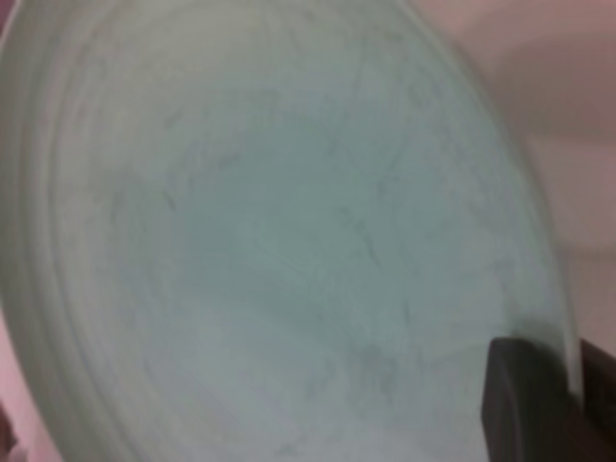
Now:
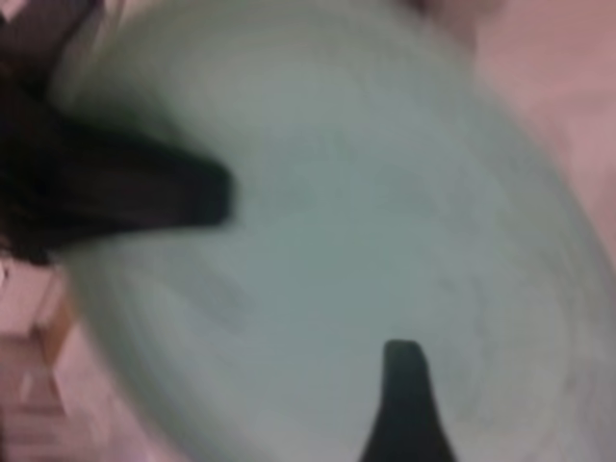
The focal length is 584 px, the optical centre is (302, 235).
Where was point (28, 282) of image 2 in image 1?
out of view
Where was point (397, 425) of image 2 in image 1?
on the gripper
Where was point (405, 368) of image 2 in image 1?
on the gripper
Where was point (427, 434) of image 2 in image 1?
on the gripper
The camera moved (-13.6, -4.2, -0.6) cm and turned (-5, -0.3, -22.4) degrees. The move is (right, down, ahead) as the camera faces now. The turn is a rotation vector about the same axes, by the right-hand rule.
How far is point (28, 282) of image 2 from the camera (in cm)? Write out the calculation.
Match in image 1: out of view, so can't triangulate
Estimated depth: about 71.6 cm
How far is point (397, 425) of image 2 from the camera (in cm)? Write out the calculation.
Match in image 1: it moves with the camera, so can't triangulate
Estimated depth: about 9.1 cm
